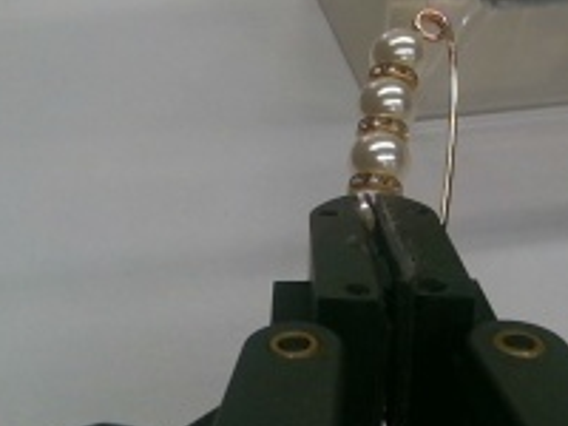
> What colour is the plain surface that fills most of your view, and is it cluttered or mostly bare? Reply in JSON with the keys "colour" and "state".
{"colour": "light grey", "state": "mostly bare"}
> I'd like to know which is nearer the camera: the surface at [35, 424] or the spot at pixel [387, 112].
the spot at pixel [387, 112]
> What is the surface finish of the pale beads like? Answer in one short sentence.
They have a smooth, glossy, pearly finish.
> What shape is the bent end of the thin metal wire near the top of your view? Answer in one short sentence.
It is curled into a small round loop.
